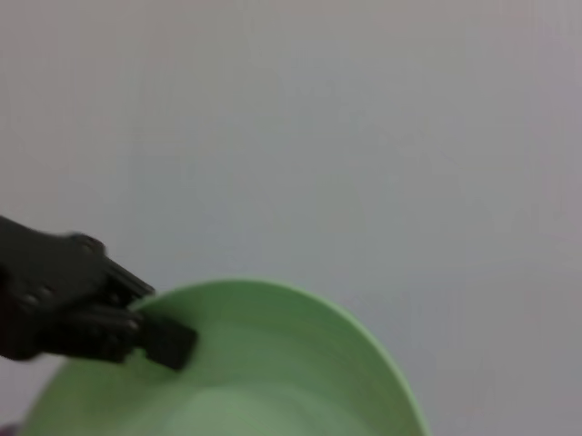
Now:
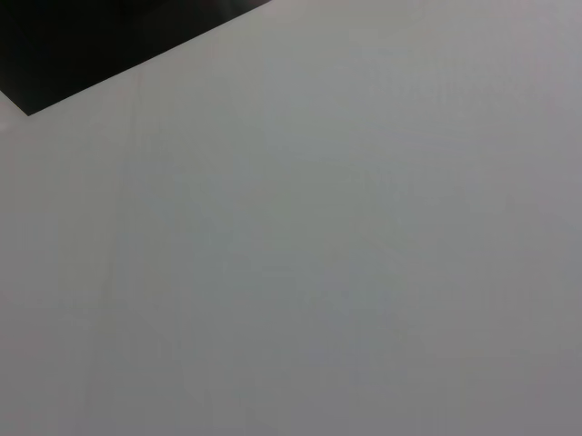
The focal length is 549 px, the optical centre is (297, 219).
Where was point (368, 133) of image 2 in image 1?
out of view
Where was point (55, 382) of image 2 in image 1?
[116, 73]
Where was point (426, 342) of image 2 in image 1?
[567, 41]
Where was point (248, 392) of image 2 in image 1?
[329, 93]
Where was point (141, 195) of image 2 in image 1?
out of view
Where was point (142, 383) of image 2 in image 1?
[208, 79]
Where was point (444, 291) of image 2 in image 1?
out of view
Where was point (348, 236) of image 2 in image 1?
out of view
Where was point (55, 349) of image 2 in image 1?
[113, 38]
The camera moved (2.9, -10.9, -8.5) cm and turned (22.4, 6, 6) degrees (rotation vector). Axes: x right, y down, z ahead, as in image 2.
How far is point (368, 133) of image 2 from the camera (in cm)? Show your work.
Same point in image 1: out of view, so can't triangulate
Depth: about 78.3 cm
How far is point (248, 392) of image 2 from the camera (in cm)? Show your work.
Same point in image 1: (329, 93)
Lens distortion: small
Corrected for the turn = (329, 93) rotated by (-22.4, -6, -6) degrees = (269, 311)
Shift in y = 311 - 392 = -81 px
Pixels from centre = 311 - 219 = 92 px
Depth = (focal length * move down - pixels from centre * move ahead) / shift = (549 * (-10.9) - 92 * (-8.5)) / (-81) = (-5984.1 - (-782)) / (-81) = -5202.1 / (-81) = 64.2 cm
